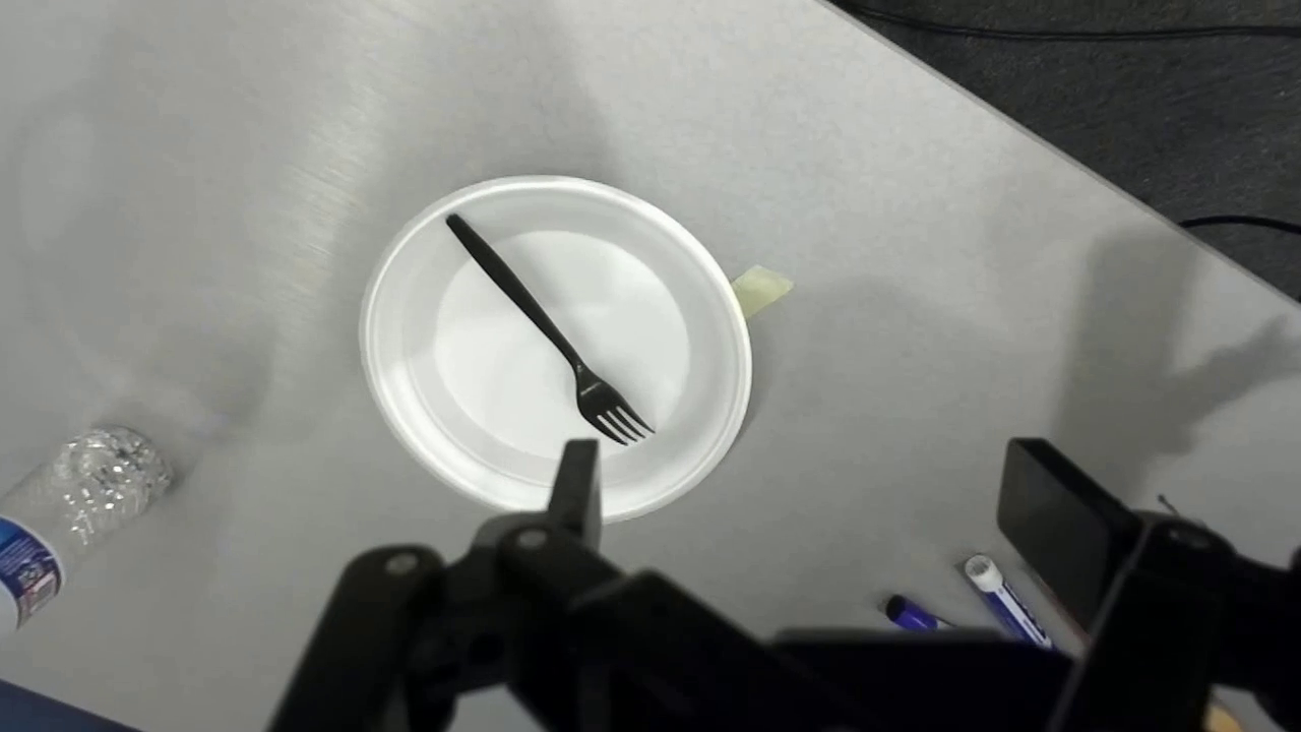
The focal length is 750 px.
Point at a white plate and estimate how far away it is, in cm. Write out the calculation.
Pixel: (468, 374)
Endpoints: (361, 324), (751, 366)
Apparent span = sqrt((751 - 361)**2 + (366 - 324)**2) = 392 px
Actual span ~ 22.2 cm
Distance from the camera = focal length * actual span / apparent span = 750 * 22.2 / 392 = 42.5 cm
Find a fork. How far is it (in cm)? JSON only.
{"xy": [603, 405], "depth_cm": 44.7}
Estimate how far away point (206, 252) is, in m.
0.436
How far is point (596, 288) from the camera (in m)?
0.424
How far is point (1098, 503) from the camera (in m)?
0.127
